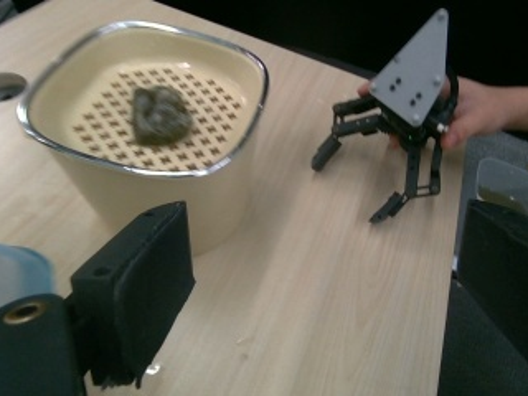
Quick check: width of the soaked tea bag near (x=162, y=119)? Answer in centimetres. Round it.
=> 4 centimetres
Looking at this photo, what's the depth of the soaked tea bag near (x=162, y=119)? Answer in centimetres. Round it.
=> 25 centimetres
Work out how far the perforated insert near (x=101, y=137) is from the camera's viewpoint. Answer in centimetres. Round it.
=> 25 centimetres
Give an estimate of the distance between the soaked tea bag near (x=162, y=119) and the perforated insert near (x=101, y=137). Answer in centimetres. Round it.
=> 4 centimetres
